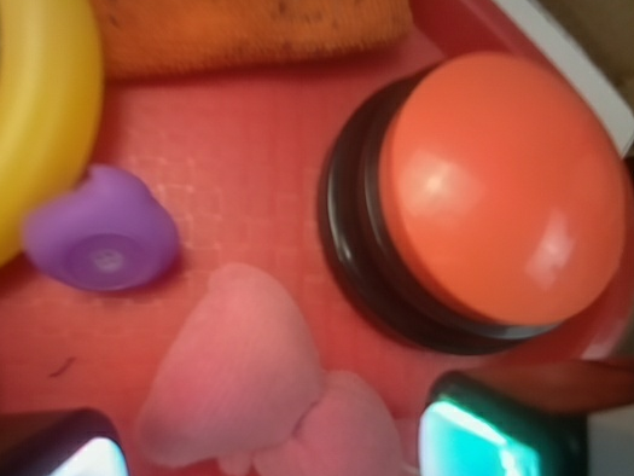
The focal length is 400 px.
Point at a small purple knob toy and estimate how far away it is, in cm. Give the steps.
Position in the image: (104, 232)
Edges: (54, 278), (154, 198)
Size in the image = √((154 - 54)² + (278 - 198)²) = 128 px
Physical size ≈ 3.0 cm
Distance from the camera = focal length × physical size / size in the image = 400 × 3.0 / 128 = 9.4 cm
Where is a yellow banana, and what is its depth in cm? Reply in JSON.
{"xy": [16, 129], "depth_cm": 8.6}
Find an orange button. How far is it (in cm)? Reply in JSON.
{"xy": [504, 190], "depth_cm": 9.3}
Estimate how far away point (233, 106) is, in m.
0.12
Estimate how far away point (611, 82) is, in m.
0.15
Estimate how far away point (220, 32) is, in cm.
10.5
